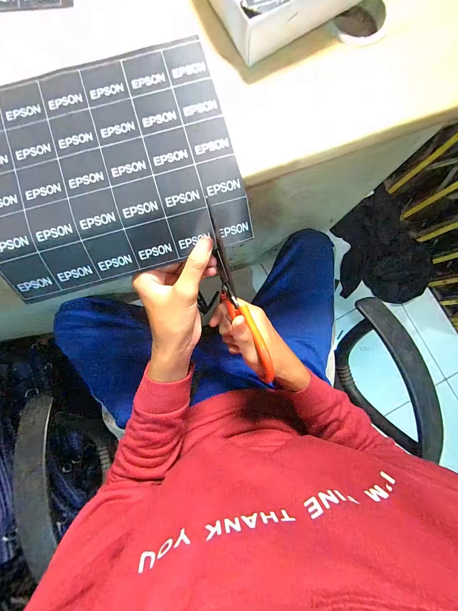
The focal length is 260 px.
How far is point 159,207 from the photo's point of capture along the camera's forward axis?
0.239m

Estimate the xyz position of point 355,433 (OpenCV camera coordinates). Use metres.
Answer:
(0.163, 0.165, 0.331)

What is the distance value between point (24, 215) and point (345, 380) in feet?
1.999

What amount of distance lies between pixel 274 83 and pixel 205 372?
0.393 meters

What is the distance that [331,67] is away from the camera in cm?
25.6

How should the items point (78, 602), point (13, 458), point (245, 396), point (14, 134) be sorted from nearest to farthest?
point (78, 602) → point (14, 134) → point (245, 396) → point (13, 458)

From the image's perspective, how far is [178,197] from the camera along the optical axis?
23.9 cm

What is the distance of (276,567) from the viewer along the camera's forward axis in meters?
0.163

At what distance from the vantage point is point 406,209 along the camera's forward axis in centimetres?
93.4

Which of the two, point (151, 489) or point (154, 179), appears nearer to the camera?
point (154, 179)

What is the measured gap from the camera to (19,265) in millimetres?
237

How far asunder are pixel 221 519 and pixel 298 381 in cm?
15.6

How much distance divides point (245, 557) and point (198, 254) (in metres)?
0.234

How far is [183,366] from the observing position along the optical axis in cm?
28.3

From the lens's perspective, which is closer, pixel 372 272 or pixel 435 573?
pixel 435 573

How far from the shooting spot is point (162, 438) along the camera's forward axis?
304mm

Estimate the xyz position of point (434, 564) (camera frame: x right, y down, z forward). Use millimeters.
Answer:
(121, 152, 150)

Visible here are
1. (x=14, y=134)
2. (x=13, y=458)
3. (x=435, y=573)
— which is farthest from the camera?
(x=13, y=458)

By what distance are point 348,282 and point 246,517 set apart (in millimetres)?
943

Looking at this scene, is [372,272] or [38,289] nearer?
[38,289]

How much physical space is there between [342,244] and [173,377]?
2.967 ft

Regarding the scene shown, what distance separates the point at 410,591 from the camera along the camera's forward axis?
14.1cm

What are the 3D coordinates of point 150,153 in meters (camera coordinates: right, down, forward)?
(-0.073, -0.142, 0.239)
